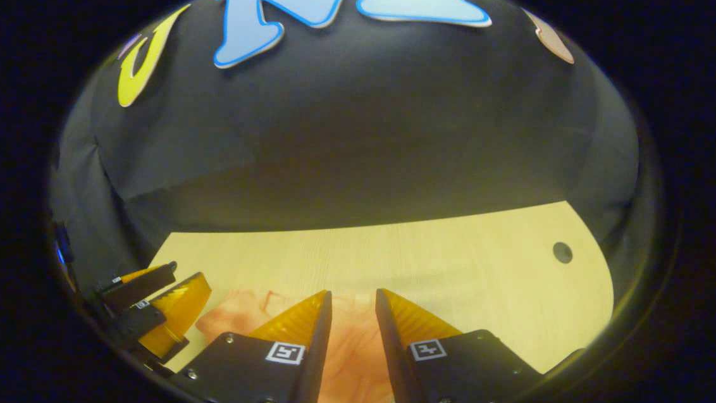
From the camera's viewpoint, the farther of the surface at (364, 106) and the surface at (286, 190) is the surface at (286, 190).
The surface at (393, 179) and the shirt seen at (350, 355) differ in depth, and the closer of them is the shirt seen at (350, 355).
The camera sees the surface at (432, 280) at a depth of 250 millimetres.
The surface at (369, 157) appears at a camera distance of 273 millimetres.
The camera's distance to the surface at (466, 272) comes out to 248 millimetres.
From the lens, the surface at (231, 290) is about 266 millimetres away.
